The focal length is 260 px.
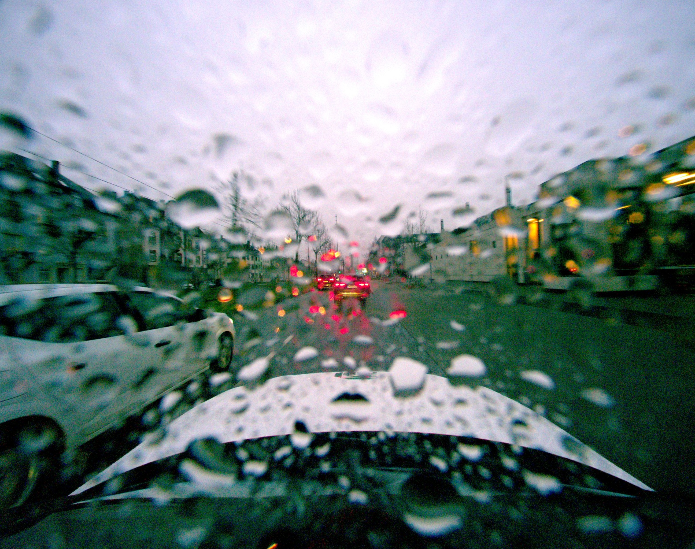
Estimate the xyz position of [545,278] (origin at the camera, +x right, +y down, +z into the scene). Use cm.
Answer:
(1004, 26, 1353)

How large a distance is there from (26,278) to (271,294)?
685 inches

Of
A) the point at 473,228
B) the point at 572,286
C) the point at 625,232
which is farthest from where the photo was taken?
the point at 473,228

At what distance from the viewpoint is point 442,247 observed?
101ft

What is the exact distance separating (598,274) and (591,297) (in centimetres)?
131

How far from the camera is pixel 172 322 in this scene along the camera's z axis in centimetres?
306

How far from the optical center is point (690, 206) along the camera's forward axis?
10319 millimetres

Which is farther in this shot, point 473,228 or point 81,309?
point 473,228

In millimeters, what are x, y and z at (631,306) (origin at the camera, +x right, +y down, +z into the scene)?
(8326, 993, 7762)

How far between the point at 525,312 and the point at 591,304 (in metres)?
2.93

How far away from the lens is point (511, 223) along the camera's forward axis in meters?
21.5

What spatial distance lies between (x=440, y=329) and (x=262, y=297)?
1280 centimetres

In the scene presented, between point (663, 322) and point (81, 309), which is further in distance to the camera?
point (663, 322)

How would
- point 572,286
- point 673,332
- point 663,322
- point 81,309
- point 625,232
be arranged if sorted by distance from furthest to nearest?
1. point 572,286
2. point 625,232
3. point 663,322
4. point 673,332
5. point 81,309

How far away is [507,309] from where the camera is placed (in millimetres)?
8964

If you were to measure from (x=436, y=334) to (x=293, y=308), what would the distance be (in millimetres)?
7366

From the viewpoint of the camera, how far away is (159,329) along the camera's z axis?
2.89 m

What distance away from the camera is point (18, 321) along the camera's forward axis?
1815 mm

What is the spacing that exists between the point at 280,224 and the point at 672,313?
23.7 meters

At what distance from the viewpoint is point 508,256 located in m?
21.4

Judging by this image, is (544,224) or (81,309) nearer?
(81,309)

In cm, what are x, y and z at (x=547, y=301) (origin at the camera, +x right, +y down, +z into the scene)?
(740, 107, 987)

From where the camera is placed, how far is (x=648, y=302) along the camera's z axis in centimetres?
813
